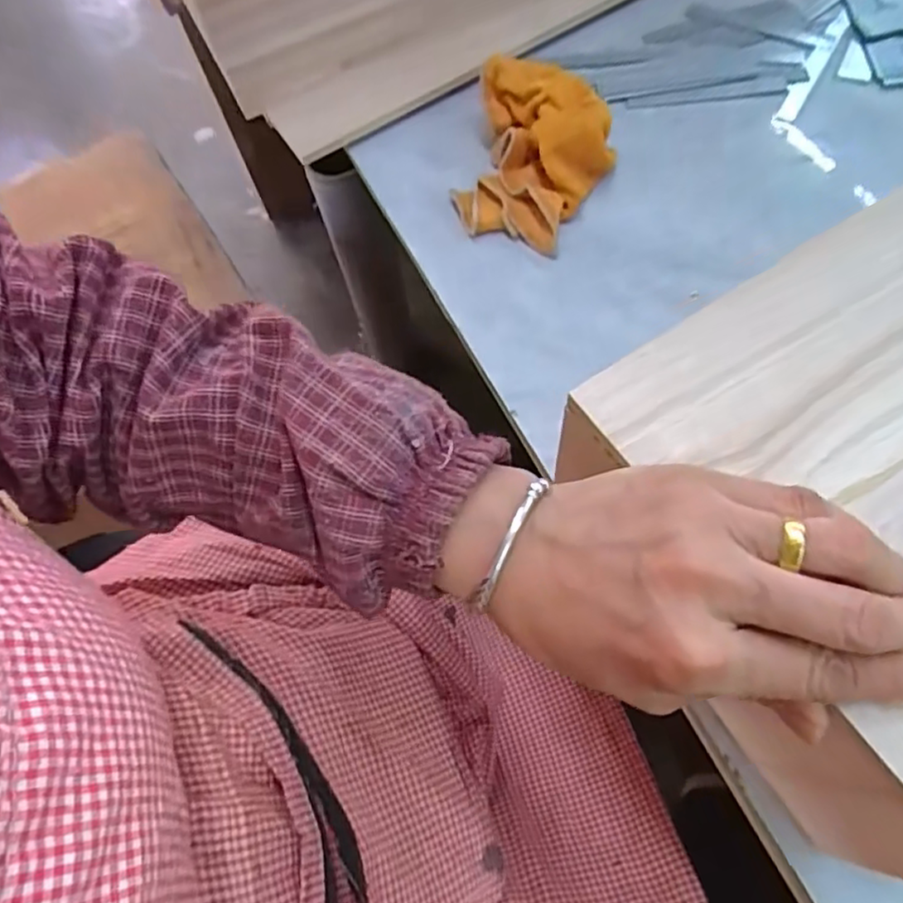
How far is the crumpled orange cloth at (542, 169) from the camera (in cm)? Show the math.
Edges: (560, 66), (517, 239)
Real span ≈ 12.4 cm
Span in the image = √((560 - 517)² + (239 - 66)²) = 178 px
Focal length ≈ 640 px
Distance from the camera = focal length × real span / span in the image = 640 × 12.4 / 178 = 44.6 cm
